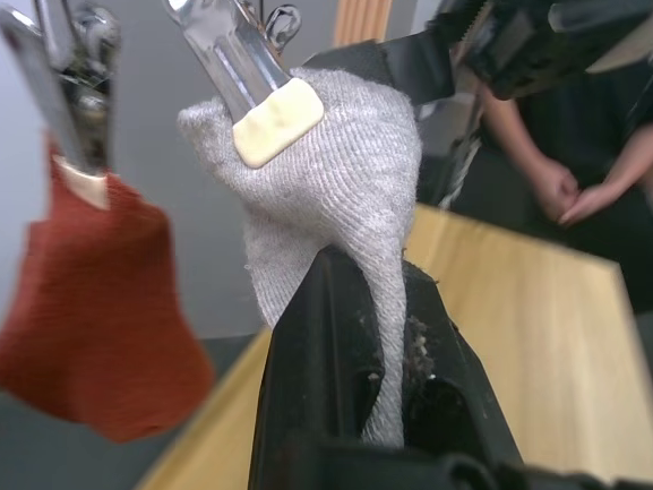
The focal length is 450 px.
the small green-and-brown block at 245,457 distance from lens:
not in this picture
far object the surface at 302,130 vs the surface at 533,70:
the surface at 533,70
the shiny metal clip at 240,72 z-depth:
103mm
